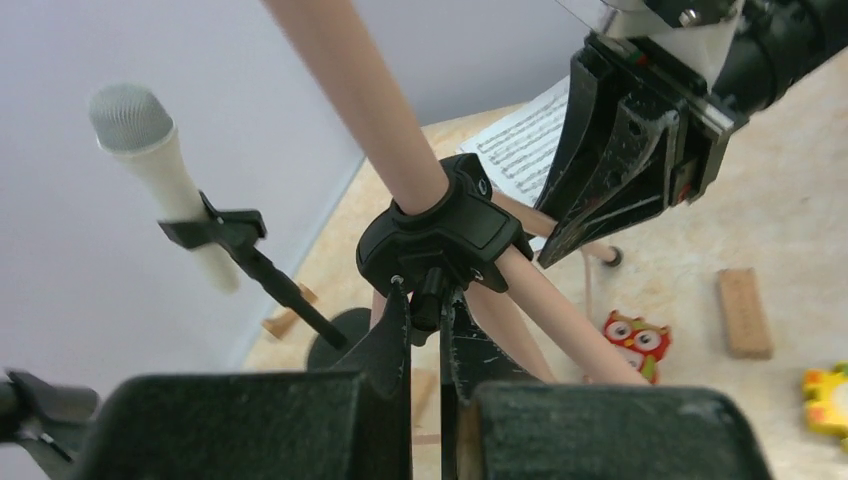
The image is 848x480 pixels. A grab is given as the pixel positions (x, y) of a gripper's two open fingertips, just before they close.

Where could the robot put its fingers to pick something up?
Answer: [[707, 316], [779, 314]]

